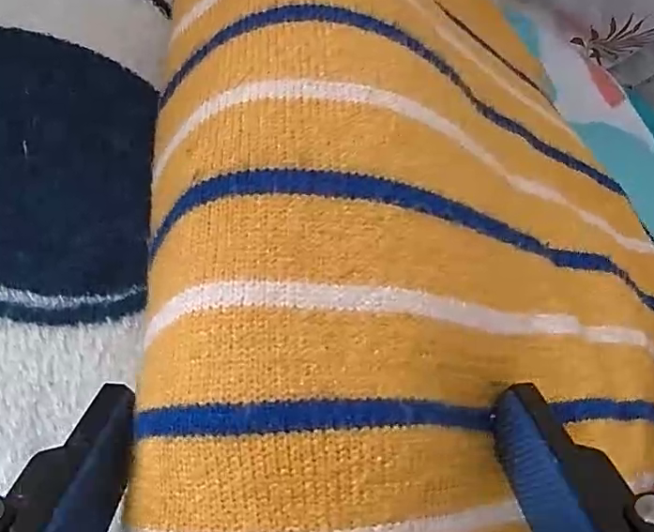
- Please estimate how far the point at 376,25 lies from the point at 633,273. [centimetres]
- 11.9 cm.
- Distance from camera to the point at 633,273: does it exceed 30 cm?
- No.
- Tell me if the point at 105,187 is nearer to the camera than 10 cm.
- No.
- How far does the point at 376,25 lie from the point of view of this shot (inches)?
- 4.8 in.
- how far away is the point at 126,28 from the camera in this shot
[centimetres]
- 17.5 cm.
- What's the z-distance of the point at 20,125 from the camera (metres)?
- 0.140 m.
